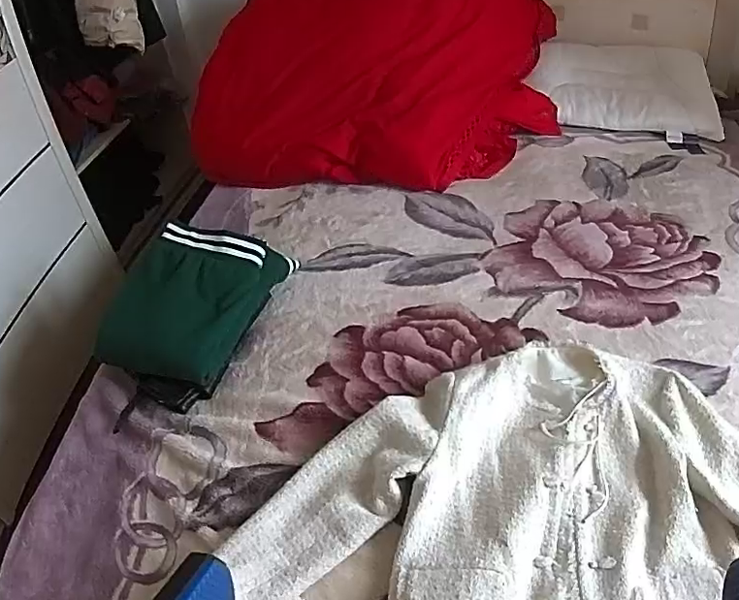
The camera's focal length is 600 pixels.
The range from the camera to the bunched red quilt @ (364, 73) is 136.1 cm.
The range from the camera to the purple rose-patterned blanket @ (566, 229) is 119.7 cm.
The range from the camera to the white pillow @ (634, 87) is 147.4 cm.
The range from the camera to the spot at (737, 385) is 84.5 cm.
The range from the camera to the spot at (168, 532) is 82.0 cm.
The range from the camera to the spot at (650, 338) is 94.9 cm.
